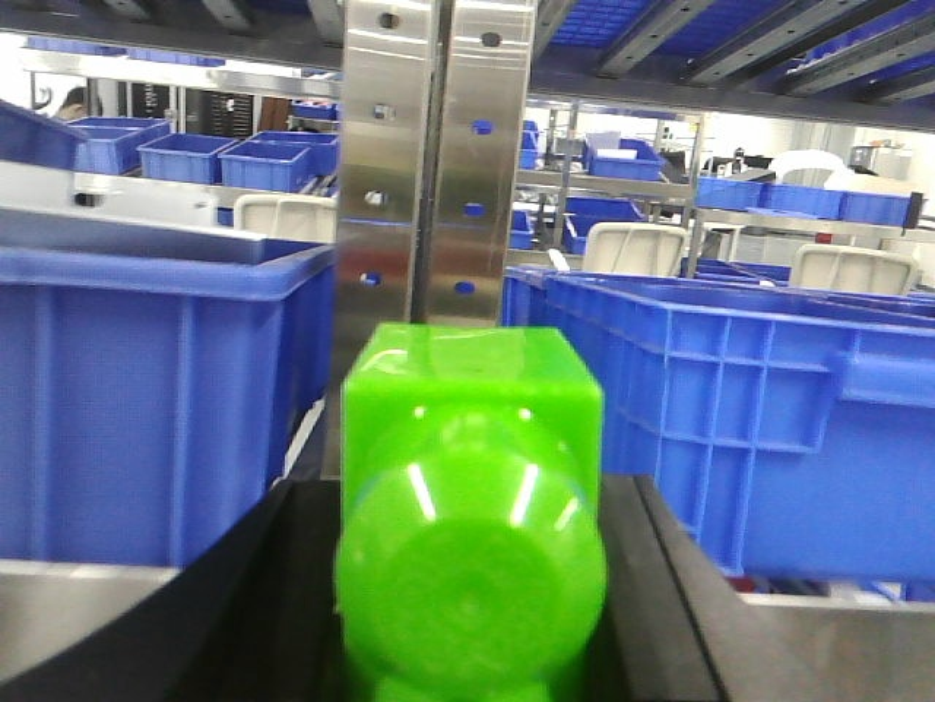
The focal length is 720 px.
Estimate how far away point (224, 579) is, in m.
0.083
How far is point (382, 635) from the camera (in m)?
0.077
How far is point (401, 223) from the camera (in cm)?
44.2
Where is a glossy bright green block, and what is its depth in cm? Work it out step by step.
Location: (471, 439)
Opposite edges: (341, 512), (596, 512)
Span in the image = 596 - 341 = 255 px
True span: about 3.0 cm
Distance = focal length * true span / span in the image = 720 * 3.0 / 255 = 8.5 cm
